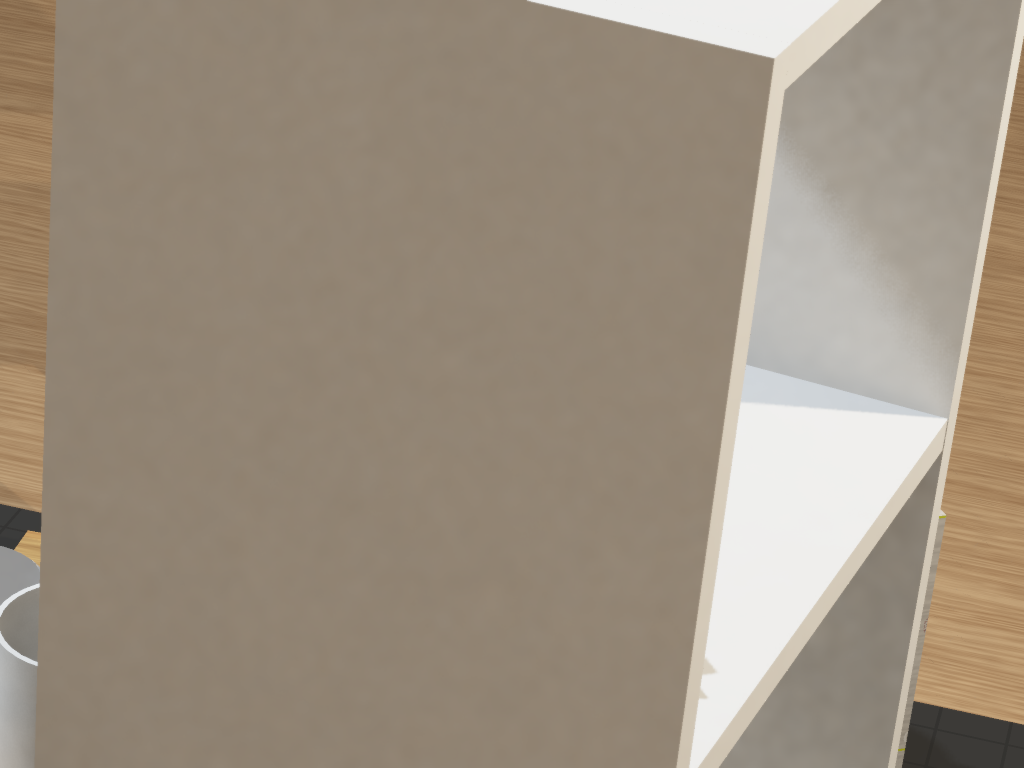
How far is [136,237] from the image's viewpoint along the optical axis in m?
1.095

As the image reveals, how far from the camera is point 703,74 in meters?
0.983

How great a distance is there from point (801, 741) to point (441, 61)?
57.0 centimetres

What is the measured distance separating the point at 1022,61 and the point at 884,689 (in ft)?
12.559

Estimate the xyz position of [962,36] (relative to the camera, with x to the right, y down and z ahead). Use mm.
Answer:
(192, -148, 1321)

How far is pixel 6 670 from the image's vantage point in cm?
150.9

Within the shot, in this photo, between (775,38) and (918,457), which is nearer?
(775,38)

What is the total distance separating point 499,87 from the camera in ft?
3.326

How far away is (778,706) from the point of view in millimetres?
1487

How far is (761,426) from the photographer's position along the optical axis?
1369 mm

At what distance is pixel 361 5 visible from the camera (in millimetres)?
1023

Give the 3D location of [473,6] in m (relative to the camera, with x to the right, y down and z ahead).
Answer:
(-0.012, -0.122, 1.006)

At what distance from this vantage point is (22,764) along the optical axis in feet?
4.996

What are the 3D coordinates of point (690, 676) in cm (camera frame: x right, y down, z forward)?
(6.2, 10.1, 107.4)

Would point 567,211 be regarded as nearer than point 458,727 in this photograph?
Yes

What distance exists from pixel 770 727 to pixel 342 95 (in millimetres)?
555

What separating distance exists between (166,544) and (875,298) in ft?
1.277

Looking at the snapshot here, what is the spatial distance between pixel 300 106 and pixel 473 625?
19.6 cm

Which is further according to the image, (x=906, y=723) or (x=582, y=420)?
(x=906, y=723)

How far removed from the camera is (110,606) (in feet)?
3.820

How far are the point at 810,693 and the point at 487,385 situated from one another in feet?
1.534

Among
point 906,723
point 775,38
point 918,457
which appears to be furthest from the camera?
point 906,723

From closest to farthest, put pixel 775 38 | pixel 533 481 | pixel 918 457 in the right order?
pixel 775 38 → pixel 533 481 → pixel 918 457
